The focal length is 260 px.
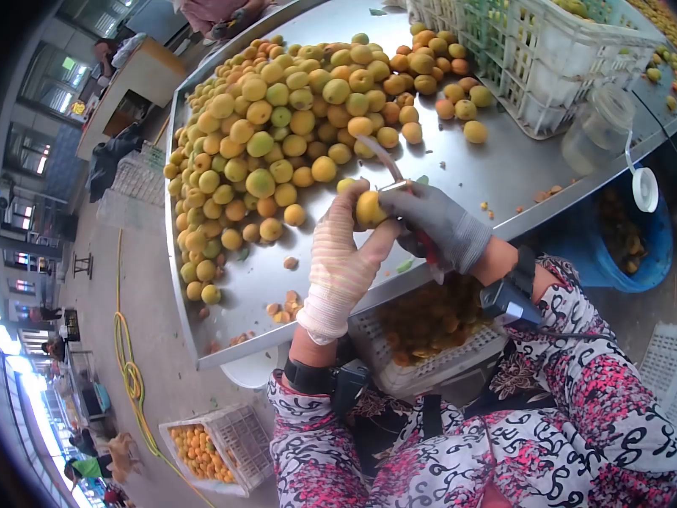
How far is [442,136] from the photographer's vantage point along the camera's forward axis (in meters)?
0.40

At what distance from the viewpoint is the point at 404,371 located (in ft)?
1.95

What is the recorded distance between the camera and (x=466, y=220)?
23.6cm

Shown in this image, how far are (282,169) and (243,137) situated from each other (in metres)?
0.09

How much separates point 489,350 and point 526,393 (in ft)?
0.54

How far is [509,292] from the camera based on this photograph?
0.660 ft

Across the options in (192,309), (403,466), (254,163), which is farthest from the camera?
(192,309)

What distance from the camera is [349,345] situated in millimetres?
539

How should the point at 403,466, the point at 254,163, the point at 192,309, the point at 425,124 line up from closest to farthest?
the point at 403,466, the point at 425,124, the point at 254,163, the point at 192,309

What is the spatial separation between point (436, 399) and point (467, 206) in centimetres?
33.3

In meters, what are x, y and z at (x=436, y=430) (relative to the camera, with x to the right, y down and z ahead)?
(0.147, 0.280, 0.317)

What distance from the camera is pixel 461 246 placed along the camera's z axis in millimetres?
237

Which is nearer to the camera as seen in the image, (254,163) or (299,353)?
(299,353)

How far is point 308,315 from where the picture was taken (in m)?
0.26

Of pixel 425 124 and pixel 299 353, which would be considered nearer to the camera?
pixel 299 353

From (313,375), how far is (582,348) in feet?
1.00

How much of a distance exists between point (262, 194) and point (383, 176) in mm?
219

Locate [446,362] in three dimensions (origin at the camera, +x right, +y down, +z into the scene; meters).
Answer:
(0.236, 0.242, 0.501)

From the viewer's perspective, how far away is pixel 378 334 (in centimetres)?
62.4

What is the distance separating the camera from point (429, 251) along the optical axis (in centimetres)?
28.6

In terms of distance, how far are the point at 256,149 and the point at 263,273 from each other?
9.25 inches

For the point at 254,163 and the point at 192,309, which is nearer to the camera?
the point at 254,163

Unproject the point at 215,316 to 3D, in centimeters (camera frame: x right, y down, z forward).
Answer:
(-27.9, 13.9, 52.7)
